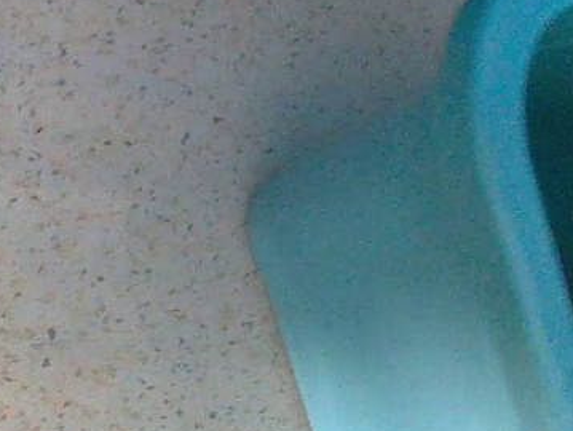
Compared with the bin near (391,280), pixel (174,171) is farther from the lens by 10 cm.
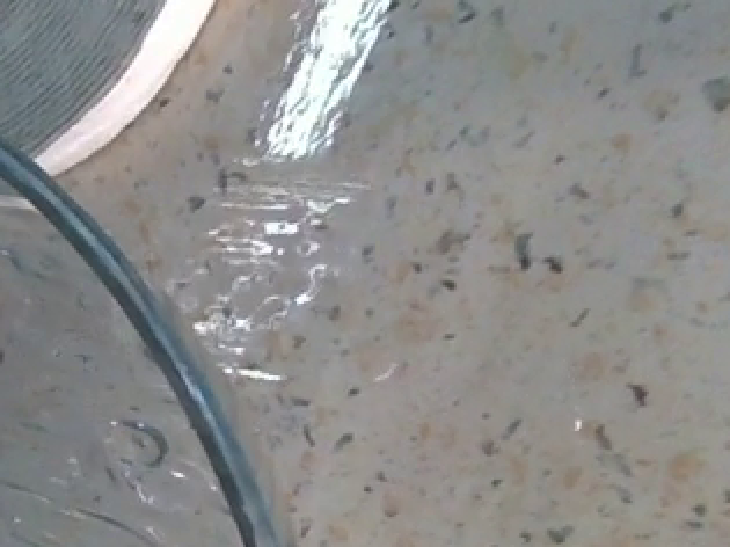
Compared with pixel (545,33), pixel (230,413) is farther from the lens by 2 cm.
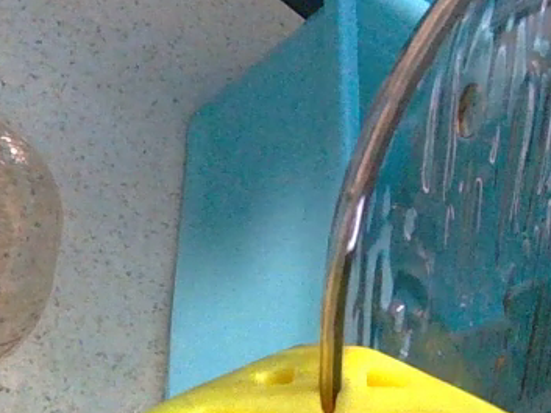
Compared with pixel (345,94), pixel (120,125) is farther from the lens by 13 cm.
